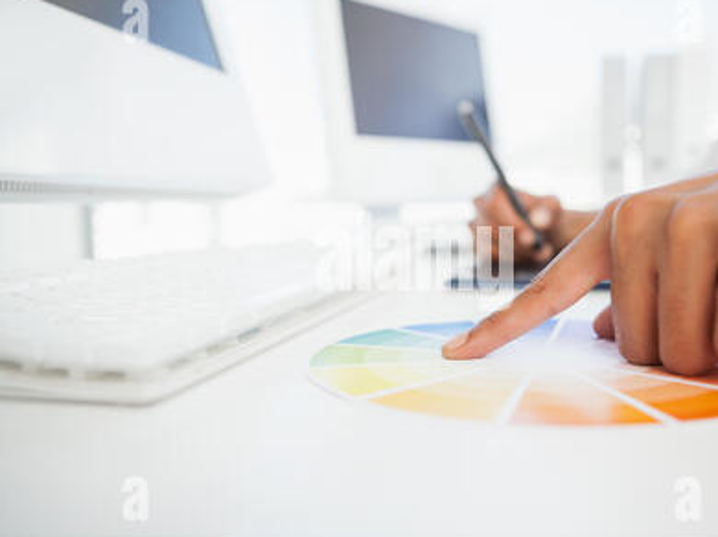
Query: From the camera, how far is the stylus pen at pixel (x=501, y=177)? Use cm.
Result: 64.2 centimetres from the camera.
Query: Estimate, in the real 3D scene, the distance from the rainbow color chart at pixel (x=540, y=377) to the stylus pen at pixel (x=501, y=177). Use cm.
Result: My estimate is 34.1 centimetres.
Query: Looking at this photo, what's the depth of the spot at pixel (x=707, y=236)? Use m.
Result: It's 0.330 metres away.
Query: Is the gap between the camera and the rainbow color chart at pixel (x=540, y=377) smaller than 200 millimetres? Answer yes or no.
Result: no
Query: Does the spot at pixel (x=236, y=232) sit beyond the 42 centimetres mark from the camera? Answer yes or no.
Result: yes
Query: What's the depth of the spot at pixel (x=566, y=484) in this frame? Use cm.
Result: It's about 25.1 centimetres away.
